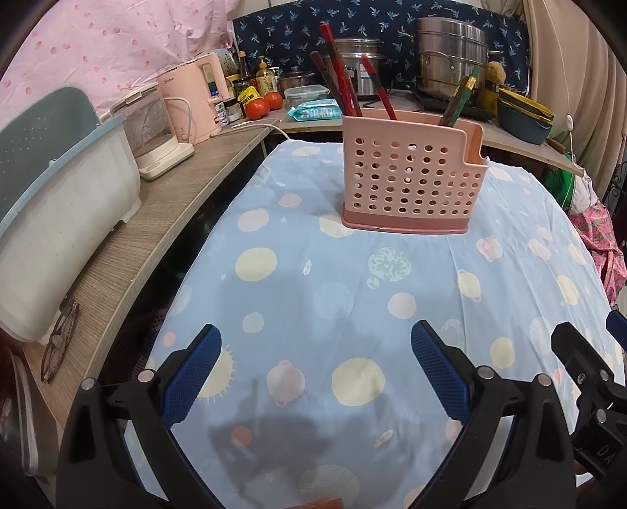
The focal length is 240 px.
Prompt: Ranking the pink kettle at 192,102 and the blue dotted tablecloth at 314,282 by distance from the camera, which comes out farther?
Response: pink kettle

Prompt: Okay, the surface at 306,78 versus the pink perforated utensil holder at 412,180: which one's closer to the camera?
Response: pink perforated utensil holder at 412,180

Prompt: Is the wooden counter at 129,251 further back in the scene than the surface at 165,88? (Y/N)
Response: N

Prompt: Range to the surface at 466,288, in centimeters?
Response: 23.5

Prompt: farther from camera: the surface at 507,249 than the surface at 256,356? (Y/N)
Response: Y

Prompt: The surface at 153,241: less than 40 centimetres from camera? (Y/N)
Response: Y

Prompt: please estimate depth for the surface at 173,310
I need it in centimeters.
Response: 25.8

